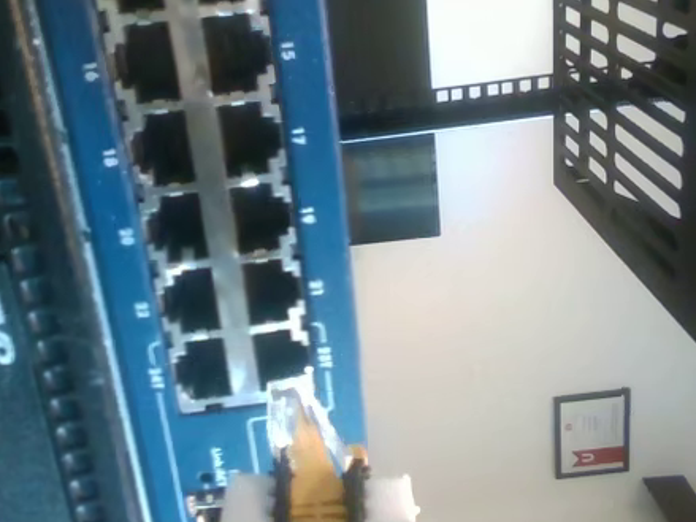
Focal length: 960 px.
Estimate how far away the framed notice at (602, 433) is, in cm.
407.7
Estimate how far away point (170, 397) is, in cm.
18.0
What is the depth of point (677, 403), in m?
3.848
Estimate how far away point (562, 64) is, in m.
0.577
